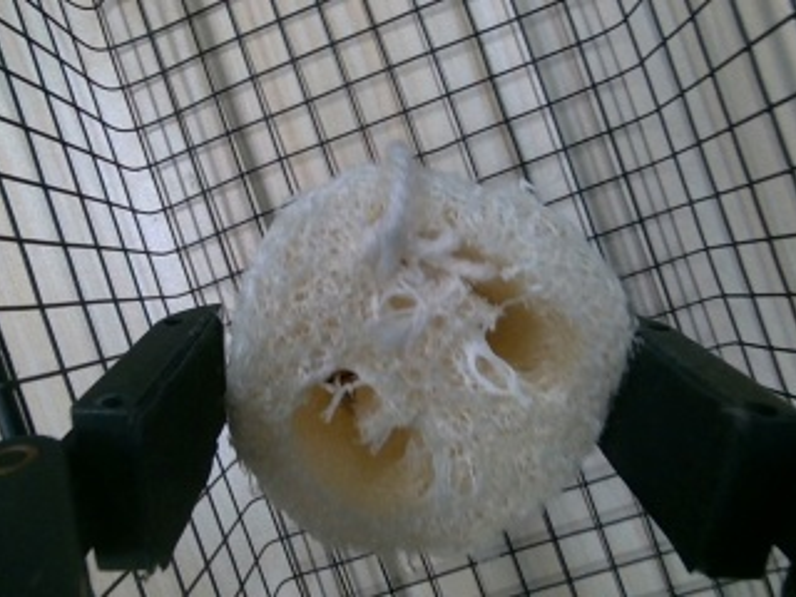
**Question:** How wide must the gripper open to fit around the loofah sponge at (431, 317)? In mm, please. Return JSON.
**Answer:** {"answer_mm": 52}

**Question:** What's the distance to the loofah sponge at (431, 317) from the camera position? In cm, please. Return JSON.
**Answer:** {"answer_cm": 6.7}

